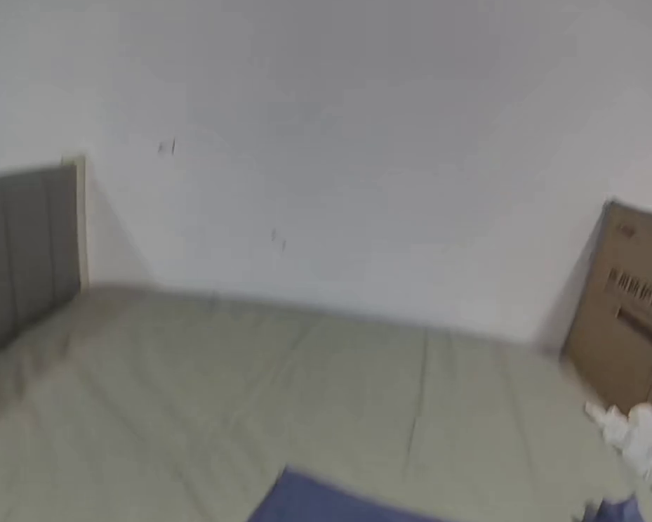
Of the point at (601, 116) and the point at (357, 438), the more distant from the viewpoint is the point at (601, 116).
